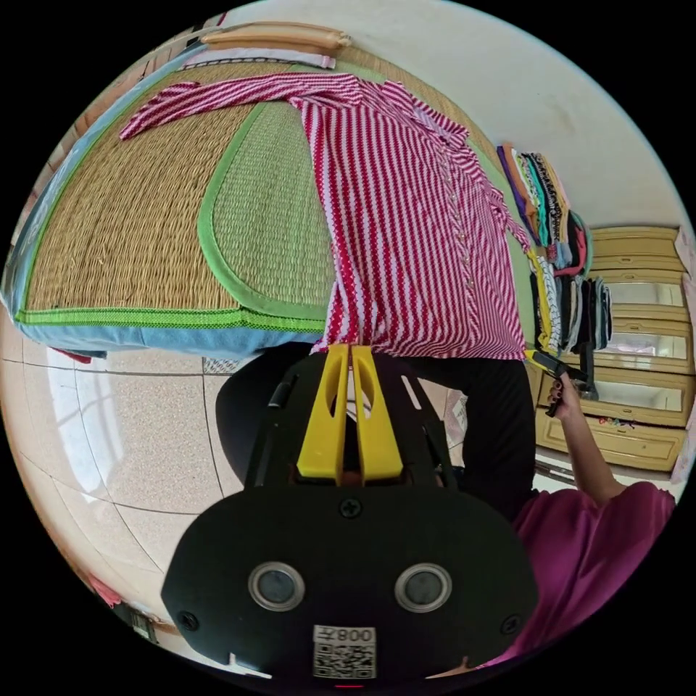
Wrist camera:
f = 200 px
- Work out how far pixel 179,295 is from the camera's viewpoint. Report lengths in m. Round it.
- about 0.18 m
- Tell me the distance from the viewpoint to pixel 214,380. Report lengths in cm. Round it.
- about 83 cm
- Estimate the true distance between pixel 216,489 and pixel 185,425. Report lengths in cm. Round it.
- about 42 cm
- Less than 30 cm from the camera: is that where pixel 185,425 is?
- no
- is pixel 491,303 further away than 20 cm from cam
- yes
